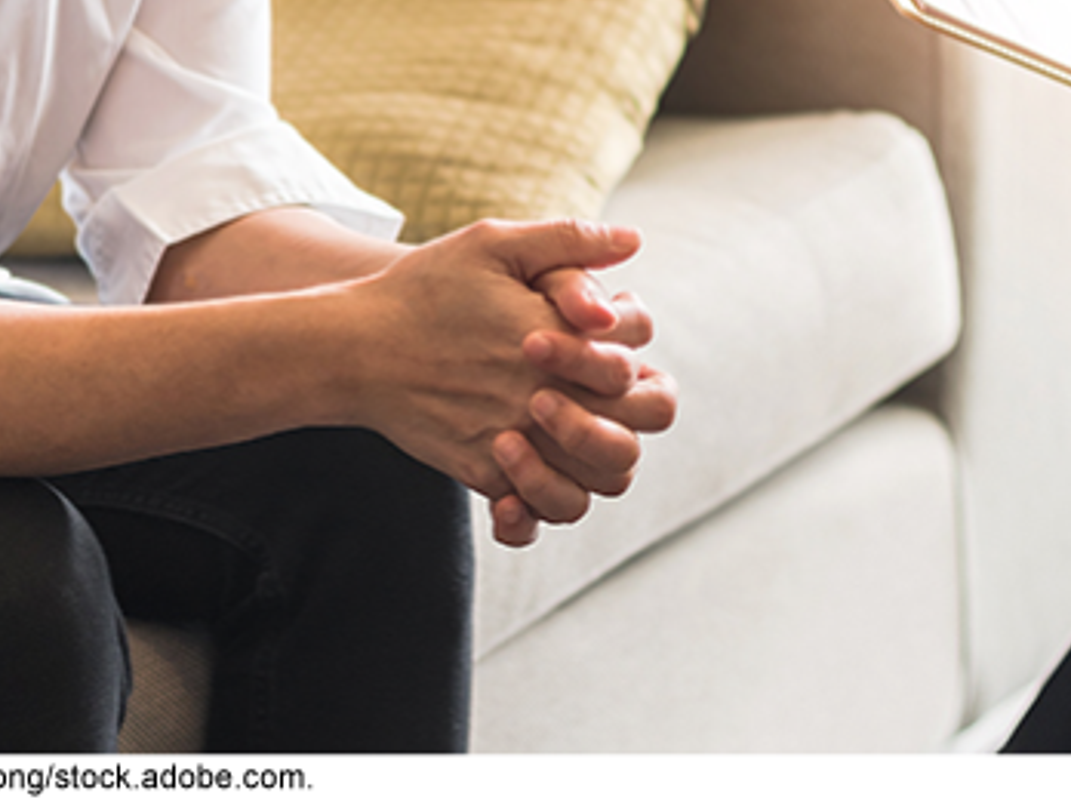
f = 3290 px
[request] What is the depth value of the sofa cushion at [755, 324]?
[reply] It's about 2.19 metres away.
